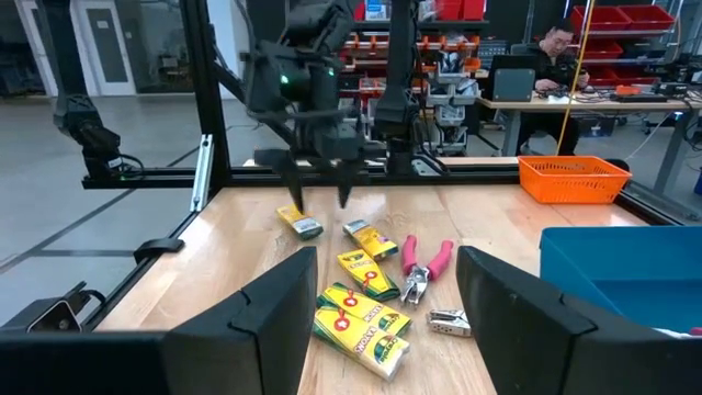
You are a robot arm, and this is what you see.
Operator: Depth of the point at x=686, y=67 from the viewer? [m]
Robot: approx. 2.432 m
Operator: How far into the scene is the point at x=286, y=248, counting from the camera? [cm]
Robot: approx. 49.2 cm
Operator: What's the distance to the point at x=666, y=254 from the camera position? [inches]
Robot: approx. 15.8 in
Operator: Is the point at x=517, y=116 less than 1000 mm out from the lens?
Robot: no
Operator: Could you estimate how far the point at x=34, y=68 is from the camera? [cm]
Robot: approx. 488.7 cm
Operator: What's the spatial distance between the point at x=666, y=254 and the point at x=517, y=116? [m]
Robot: approx. 2.153 m
